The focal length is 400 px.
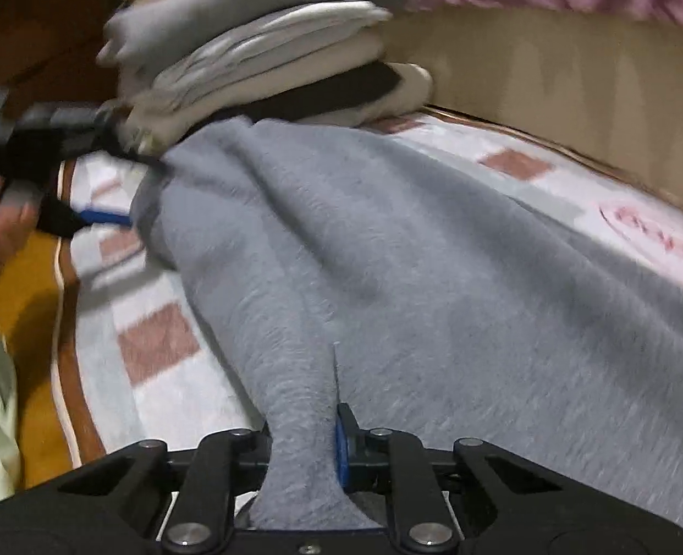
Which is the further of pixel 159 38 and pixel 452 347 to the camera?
pixel 159 38

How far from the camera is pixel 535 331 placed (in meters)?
0.170

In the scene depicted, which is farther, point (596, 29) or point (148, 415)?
point (596, 29)

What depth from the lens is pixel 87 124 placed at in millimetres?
231

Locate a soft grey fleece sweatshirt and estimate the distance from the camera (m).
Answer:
(452, 283), 0.191 m

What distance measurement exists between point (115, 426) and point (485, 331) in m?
0.214

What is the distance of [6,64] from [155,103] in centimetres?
50.4

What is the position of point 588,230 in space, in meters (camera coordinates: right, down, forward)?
(0.204, -0.043, 0.291)

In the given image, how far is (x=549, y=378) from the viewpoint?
155 millimetres

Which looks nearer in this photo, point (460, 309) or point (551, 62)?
point (460, 309)

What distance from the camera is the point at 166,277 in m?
0.322

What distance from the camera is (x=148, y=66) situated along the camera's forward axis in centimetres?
33.2

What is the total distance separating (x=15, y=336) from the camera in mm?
298

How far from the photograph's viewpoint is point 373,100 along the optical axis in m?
0.527

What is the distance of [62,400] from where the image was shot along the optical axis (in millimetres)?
227

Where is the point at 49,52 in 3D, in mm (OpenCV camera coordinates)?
(-535, -454, 541)

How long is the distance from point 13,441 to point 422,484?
27.6 cm

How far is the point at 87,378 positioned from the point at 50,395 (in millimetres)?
37
